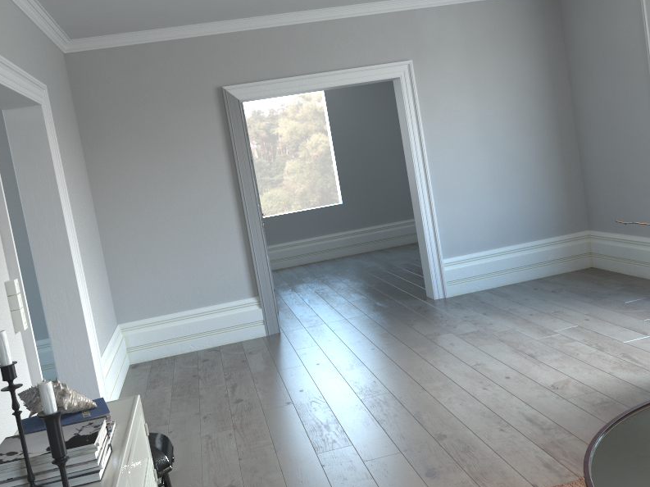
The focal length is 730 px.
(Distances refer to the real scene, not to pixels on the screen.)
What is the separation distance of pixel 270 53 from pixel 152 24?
102cm

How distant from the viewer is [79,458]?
72.3 inches

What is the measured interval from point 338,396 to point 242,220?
2338 mm

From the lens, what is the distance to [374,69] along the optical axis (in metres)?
6.44

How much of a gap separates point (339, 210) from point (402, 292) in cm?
349

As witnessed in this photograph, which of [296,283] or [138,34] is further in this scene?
[296,283]

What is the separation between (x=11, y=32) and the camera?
412cm

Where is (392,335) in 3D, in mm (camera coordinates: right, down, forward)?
(529, 724, 5719)

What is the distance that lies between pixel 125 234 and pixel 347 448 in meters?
3.29

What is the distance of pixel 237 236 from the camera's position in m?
6.38

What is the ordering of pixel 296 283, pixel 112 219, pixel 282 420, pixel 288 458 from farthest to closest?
1. pixel 296 283
2. pixel 112 219
3. pixel 282 420
4. pixel 288 458

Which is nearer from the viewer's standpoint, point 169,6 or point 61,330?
point 61,330

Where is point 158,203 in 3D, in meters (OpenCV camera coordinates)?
(-1.42, -0.34, 6.24)

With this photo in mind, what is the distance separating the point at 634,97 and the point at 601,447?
4513 mm

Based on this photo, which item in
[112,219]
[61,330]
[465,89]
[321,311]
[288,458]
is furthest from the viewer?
[321,311]

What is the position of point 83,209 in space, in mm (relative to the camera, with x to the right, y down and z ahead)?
(-1823, -258, 5542)

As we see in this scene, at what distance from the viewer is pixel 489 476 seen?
312 centimetres

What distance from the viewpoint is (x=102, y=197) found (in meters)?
6.15

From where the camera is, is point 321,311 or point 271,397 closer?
point 271,397

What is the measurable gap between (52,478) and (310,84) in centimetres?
497

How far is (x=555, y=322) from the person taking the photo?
5.29 metres

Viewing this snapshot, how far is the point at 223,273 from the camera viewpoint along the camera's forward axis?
6.39m

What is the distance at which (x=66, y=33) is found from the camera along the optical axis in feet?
18.6
